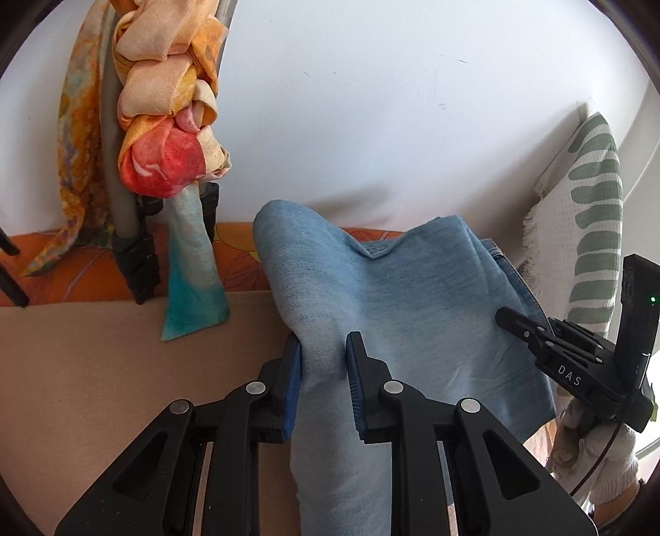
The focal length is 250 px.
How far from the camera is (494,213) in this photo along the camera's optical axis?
421 millimetres

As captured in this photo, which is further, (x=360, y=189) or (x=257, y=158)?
(x=360, y=189)

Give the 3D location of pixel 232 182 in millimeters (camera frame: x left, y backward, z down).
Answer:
(89, -220, -85)

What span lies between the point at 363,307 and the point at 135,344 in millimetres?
169

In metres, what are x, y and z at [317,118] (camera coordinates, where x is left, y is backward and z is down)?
(0.007, -0.195, -0.135)

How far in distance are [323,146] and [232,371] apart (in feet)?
0.686

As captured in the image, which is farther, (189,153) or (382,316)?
(382,316)

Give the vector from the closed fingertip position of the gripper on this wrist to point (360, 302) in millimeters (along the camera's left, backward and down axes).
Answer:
(-25, -49, -12)

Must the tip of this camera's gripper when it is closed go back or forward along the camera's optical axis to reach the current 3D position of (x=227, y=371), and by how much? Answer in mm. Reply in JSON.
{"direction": "forward", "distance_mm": 25}

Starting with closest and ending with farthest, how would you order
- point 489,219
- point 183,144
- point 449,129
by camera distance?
1. point 183,144
2. point 449,129
3. point 489,219

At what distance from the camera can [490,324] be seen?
178mm

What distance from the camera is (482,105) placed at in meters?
0.211

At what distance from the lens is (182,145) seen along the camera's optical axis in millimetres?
85

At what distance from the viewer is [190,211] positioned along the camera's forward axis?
124 mm

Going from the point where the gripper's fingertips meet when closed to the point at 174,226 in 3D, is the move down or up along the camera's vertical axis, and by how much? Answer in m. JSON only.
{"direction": "up", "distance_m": 0.061}

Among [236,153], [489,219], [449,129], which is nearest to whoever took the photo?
[236,153]

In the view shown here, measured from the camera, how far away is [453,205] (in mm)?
363

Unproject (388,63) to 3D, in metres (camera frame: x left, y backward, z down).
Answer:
(-0.055, -0.160, -0.183)

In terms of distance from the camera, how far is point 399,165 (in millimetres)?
268

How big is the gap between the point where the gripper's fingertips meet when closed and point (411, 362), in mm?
80

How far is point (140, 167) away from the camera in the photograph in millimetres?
78

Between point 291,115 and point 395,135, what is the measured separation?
0.113 m

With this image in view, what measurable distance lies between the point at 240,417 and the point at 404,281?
0.169 m

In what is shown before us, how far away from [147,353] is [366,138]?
26.7 cm

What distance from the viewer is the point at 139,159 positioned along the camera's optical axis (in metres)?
0.076

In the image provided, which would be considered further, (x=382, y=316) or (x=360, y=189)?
(x=360, y=189)

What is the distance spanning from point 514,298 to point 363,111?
21.8 cm
